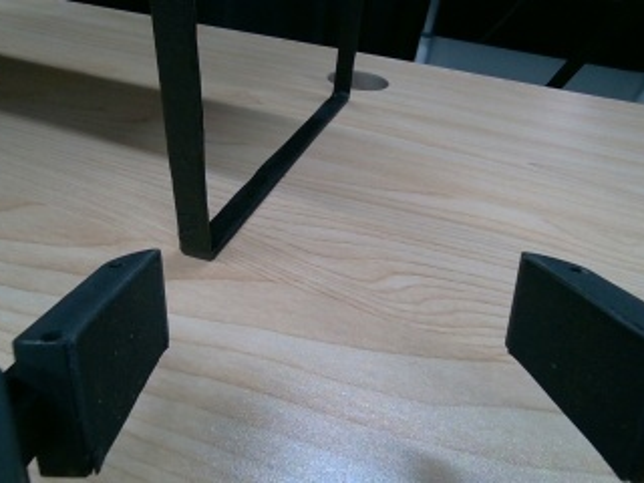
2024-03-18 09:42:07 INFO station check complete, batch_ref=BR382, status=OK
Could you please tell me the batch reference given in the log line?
BR382
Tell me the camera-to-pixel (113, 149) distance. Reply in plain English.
From the lens, pixel (113, 149) is about 32.9 centimeters away.
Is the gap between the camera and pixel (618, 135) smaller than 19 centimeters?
no
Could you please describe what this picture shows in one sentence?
A dark gripper's jaws are seen over a light wood-grain surface, with a black metal frame standing on it and a round hole further back.
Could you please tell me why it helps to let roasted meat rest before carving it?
Resting helps the meat keep more of its juices when it is cut.
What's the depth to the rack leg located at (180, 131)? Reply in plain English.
The rack leg located at (180, 131) is at a depth of 20.5 centimeters.
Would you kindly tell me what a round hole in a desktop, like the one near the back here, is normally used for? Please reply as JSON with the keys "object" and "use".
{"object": "round desktop hole", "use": "passing cables through the desk"}
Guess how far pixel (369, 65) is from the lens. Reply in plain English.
In this image, the depth of pixel (369, 65) is roughly 57.8 centimeters.
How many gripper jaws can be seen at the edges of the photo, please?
Two jaws
